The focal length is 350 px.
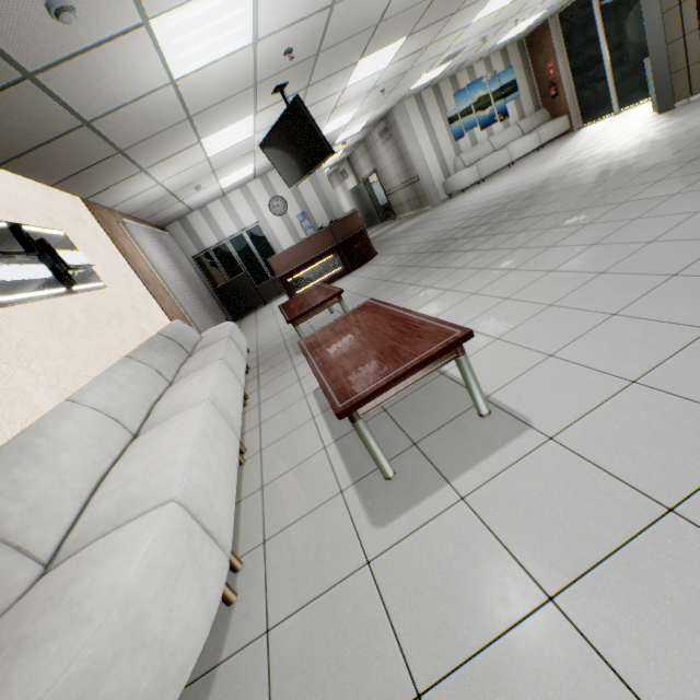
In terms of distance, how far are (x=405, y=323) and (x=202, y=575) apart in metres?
1.68

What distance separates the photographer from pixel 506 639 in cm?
107

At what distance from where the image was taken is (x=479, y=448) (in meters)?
1.78

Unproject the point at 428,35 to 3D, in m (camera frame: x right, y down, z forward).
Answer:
(1.45, -5.85, 6.51)

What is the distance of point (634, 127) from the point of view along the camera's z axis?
7.19 meters

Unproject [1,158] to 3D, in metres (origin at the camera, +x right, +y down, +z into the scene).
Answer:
(-3.44, -1.90, 3.46)

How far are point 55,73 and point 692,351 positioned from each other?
15.5ft

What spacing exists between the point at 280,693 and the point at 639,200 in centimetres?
489

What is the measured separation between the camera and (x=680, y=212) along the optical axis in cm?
296

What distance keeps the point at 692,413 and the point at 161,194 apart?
8.43 m

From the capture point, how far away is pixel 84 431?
7.41 feet

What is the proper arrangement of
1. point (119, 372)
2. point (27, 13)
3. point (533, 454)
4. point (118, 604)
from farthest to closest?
point (119, 372), point (27, 13), point (533, 454), point (118, 604)

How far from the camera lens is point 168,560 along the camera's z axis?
1.37m

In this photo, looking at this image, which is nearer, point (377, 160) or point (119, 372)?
point (119, 372)

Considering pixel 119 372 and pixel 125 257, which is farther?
pixel 125 257

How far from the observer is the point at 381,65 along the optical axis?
6.69m

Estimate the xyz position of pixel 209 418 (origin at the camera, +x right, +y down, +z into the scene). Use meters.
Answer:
(-1.00, 0.48, 2.48)

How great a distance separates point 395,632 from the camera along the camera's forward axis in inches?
48.6

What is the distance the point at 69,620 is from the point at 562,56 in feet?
51.8

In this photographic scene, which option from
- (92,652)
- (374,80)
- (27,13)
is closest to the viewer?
(92,652)

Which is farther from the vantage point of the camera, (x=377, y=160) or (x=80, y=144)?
(x=377, y=160)

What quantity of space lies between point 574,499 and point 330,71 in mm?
6844

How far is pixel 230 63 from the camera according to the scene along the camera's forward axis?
3998mm
